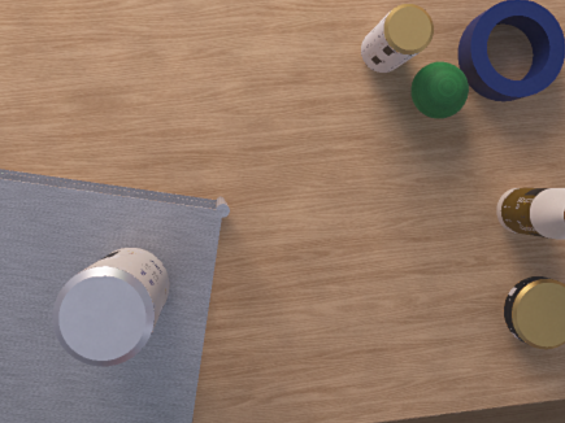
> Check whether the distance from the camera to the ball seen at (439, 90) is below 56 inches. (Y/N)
Y
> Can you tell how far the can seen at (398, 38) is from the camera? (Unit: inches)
30.7
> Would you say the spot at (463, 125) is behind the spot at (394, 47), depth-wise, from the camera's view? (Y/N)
Y
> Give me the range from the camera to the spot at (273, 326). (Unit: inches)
35.9
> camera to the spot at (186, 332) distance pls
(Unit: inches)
21.1
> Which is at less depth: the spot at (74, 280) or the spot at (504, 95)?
spot at (74, 280)
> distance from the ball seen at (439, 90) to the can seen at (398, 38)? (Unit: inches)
4.1
